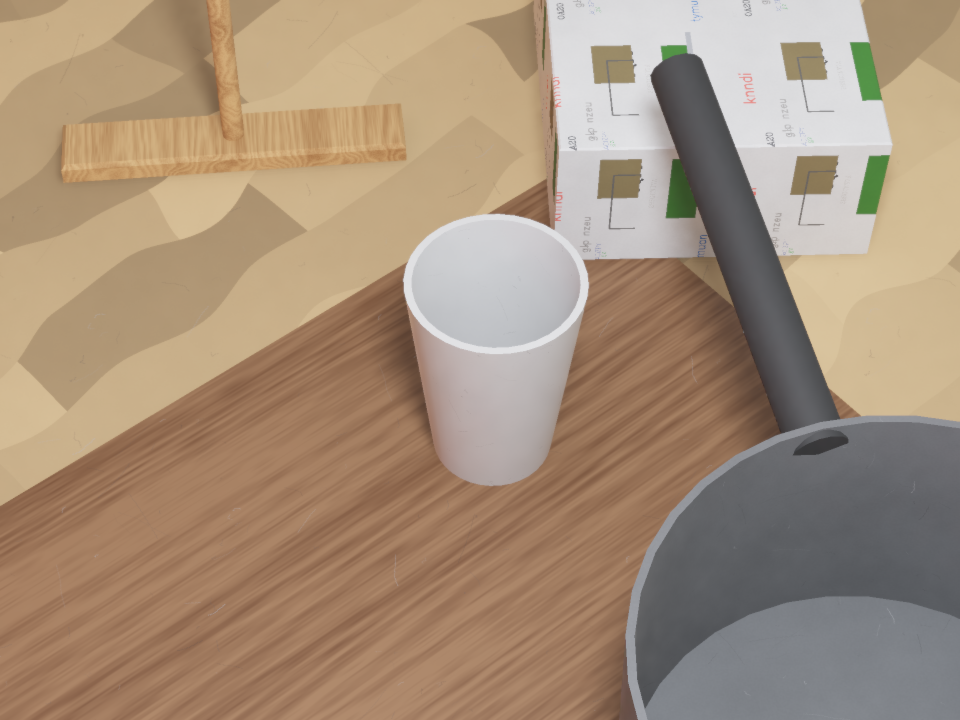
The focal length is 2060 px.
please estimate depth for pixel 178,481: Around 0.855 metres.
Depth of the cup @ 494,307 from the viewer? Somewhere near 0.847 metres.
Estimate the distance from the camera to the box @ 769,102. It's roughly 0.897 metres from the lens.
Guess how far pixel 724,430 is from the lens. 0.874 metres or so.
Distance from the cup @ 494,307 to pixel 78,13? It comes to 0.320 metres.
